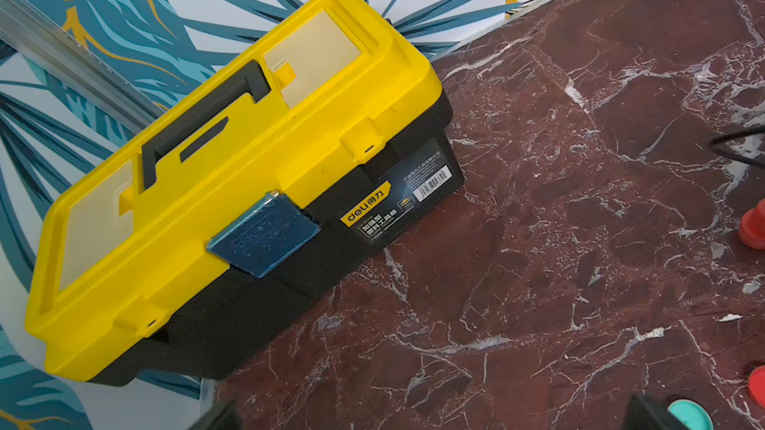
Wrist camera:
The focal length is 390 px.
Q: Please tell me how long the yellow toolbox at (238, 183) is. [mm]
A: 352mm
